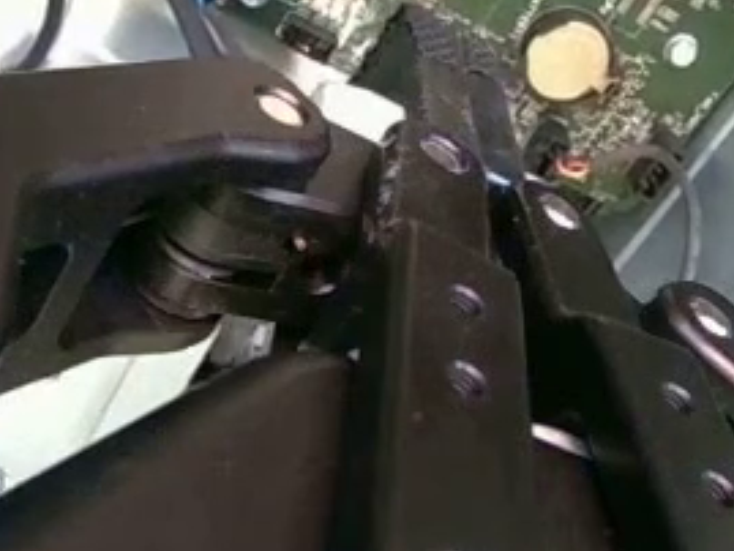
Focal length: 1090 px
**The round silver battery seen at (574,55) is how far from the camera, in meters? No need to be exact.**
About 0.25 meters from the camera.

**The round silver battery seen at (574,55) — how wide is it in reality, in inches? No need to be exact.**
roughly 1 inch

